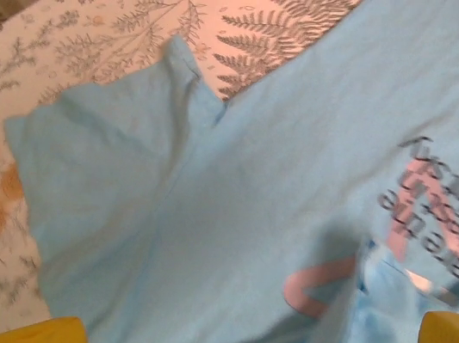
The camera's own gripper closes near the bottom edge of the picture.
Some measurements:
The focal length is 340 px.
With a tolerance of 1.1 inches, is the gripper pointed at the light blue t-shirt at [251, 172]? Write 1 for yes and 0 for no.
Answer: 1
Is the light blue t-shirt at [251, 172] still farther away than 15 inches along the line the tool tip is pointing? Write 1 for yes and 0 for no.
Answer: 0
